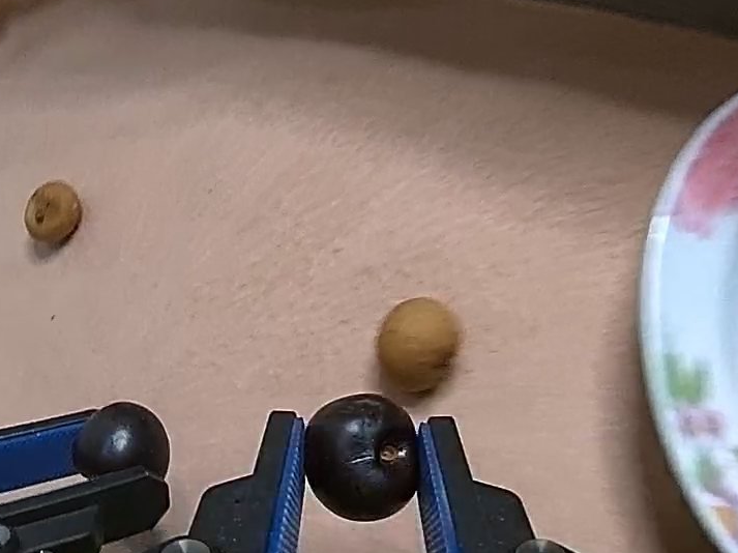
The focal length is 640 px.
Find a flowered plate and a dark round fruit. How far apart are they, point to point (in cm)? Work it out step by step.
Flowered plate: pixel (731, 214), depth ≈ 16.6 cm
Dark round fruit: pixel (362, 439), depth ≈ 11.4 cm
Gap across the image ≈ 12.2 cm
Depth gap = 16.6 - 11.4 = 5.2 cm
Distance = sqrt(gap across the image^2 + depth gap^2) = sqrt(12.2^2 + 5.2^2) = 13.3 cm
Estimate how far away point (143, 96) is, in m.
0.303
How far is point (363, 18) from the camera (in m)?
0.269
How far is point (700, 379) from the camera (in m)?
0.150
